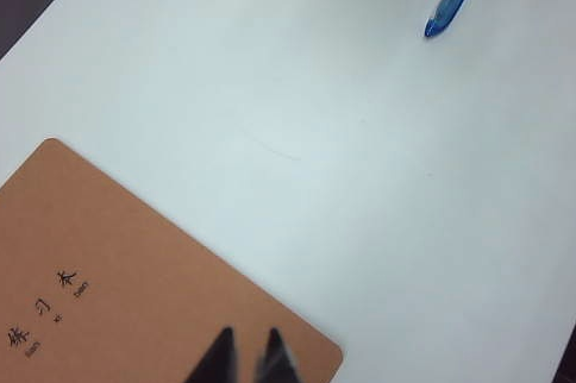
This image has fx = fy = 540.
### With col = int(2 * x / width), which index would the tan notebook get, column 1 or column 0?
(a) column 0
(b) column 1
(a) column 0

### The tan notebook would linger in the frame longest under a pan in which direction, right or left?
(a) right
(b) left
(b) left

